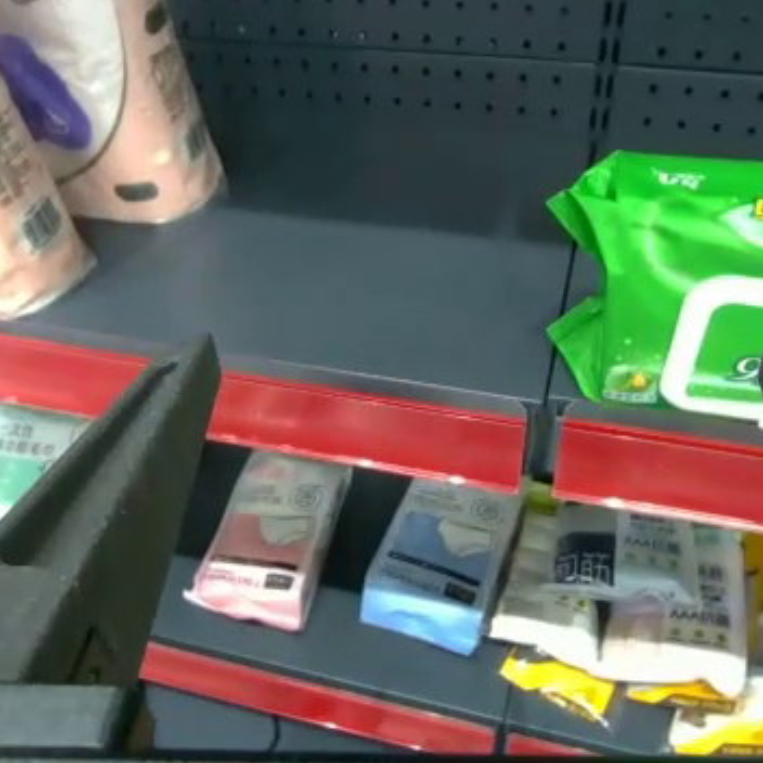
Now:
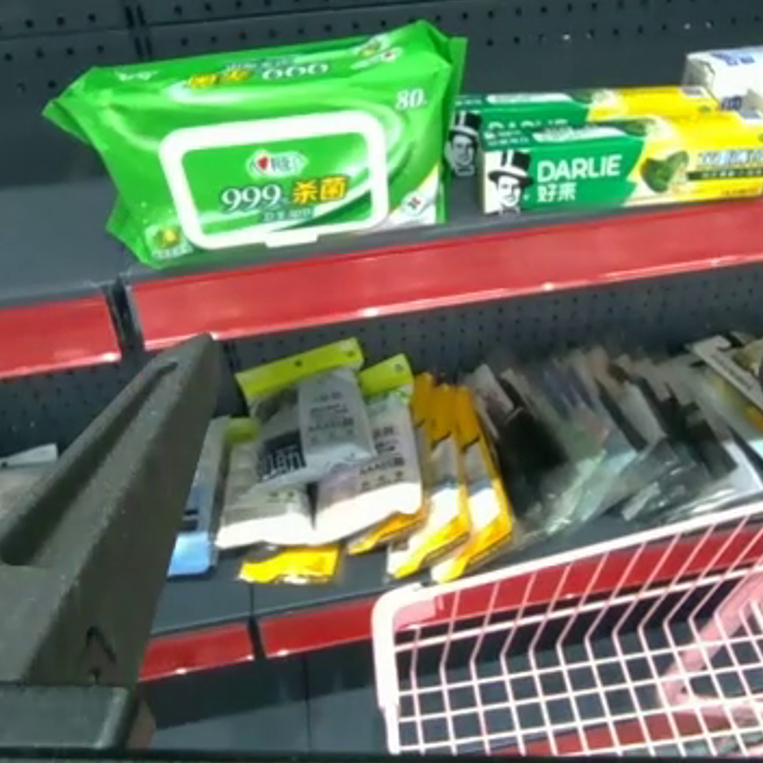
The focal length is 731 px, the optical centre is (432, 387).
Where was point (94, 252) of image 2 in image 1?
[520, 350]
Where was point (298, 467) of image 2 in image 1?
[604, 582]
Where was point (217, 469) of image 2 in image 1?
[508, 540]
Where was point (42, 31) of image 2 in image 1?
[503, 52]
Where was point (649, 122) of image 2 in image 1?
out of view
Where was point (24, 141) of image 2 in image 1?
[451, 171]
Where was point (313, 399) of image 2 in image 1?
hidden
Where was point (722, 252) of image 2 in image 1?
out of view
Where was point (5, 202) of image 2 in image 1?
[425, 247]
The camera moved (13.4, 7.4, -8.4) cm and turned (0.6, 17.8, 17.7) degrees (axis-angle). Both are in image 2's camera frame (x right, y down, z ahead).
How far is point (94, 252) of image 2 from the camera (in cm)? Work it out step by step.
Same point in image 1: (520, 350)
Lens distortion: small
With the camera's turn undone = (520, 350) rotated by (-0.6, -17.8, -17.7) degrees = (280, 367)
Disparity in x = 280 - 94 = 186 px
Pixels from centre = 280 - 432 = -152 px
Depth = (focal length · move right - pixels from centre · move ahead) / disparity = (731 · 13.4 - (-152) · (-8.4)) / 186 = (9795.4 - 1276.8) / 186 = 8518.6 / 186 = 45.8 cm
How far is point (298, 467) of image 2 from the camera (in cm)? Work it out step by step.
Same point in image 1: (604, 582)
Lens distortion: small
With the camera's turn undone = (604, 582) rotated by (-0.6, -17.8, -17.7) degrees = (428, 558)
Disparity in x = 428 - 298 = 130 px
Pixels from centre = 428 - 432 = -4 px
Depth = (focal length · move right - pixels from centre · move ahead) / disparity = (731 · 13.4 - (-4) · (-8.4)) / 130 = (9795.4 - 33.6) / 130 = 9761.8 / 130 = 75.1 cm
